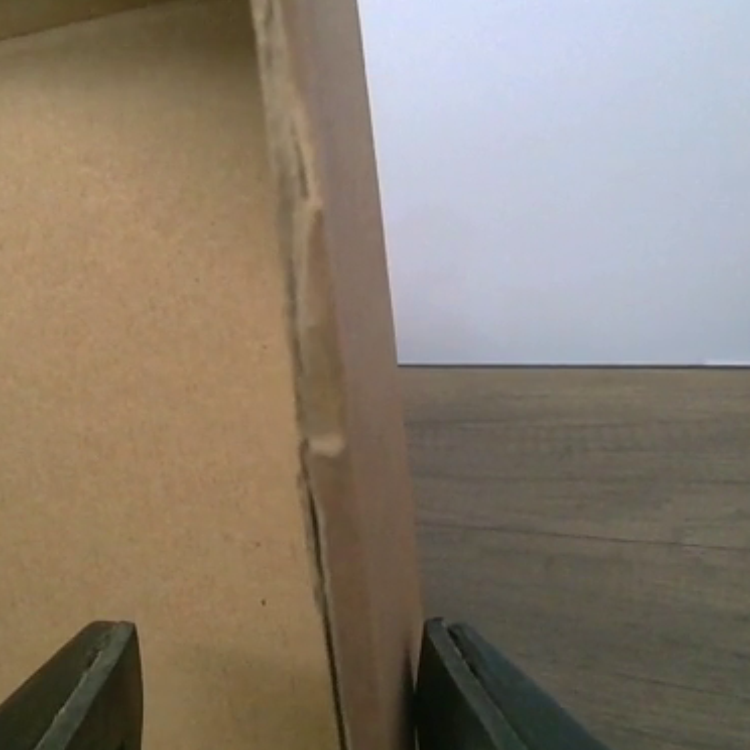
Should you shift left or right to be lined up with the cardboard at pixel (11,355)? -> Left
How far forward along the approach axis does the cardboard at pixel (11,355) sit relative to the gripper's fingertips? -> 5.2 centimeters
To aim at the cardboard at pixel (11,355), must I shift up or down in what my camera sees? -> Up
